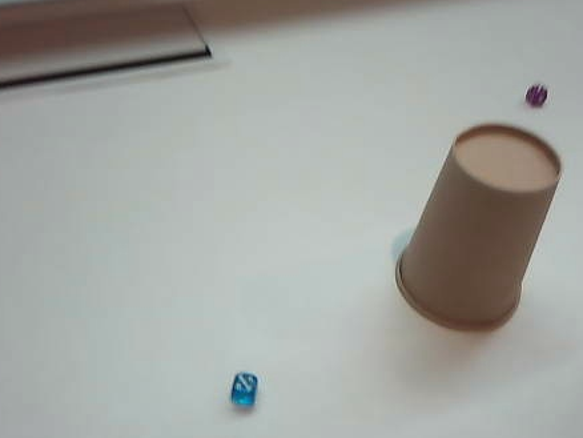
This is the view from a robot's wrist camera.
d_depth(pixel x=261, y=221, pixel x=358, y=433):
100 mm.
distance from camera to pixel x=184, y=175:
416 mm.
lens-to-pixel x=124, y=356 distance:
310 mm.
